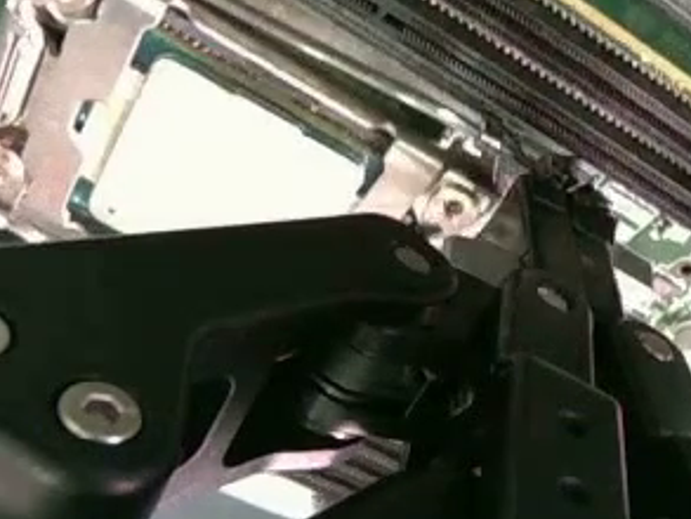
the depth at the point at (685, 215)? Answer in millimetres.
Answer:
151 mm.
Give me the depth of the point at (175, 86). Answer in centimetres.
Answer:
15.3 cm.
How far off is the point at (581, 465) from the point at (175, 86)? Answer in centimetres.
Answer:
9.6 cm.
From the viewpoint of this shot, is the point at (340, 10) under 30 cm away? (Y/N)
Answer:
Y.
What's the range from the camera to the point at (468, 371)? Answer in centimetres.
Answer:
11.0 cm.
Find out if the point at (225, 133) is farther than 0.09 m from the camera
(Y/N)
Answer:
Y.
